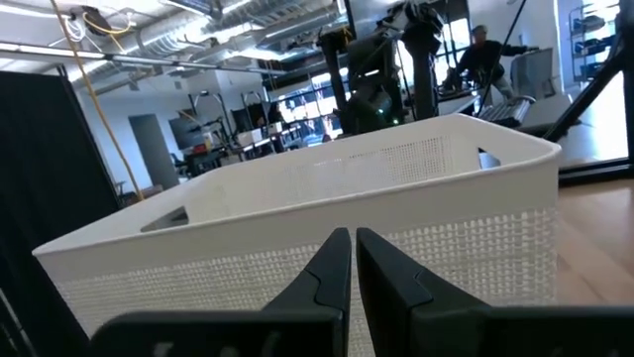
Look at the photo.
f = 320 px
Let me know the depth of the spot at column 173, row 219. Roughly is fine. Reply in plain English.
The spot at column 173, row 219 has a depth from the camera of 39 centimeters.

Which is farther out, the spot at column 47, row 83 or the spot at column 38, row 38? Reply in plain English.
Looking at the spot at column 47, row 83 and the spot at column 38, row 38, the one further back is the spot at column 38, row 38.

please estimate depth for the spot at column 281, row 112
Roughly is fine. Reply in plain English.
The spot at column 281, row 112 lies at roughly 517 centimeters from the camera.

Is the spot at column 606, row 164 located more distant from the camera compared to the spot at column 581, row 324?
Yes

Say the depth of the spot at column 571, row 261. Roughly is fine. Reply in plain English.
Along the camera's viewing axis, the spot at column 571, row 261 is 41 centimeters out.

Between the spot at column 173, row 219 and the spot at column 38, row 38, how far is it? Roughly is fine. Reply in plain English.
The direct distance between the spot at column 38, row 38 and the spot at column 173, row 219 works out to 461 centimeters.

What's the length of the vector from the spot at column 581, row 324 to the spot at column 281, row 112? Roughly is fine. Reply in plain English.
The straight-line distance between the spot at column 581, row 324 and the spot at column 281, row 112 is 530 centimeters.

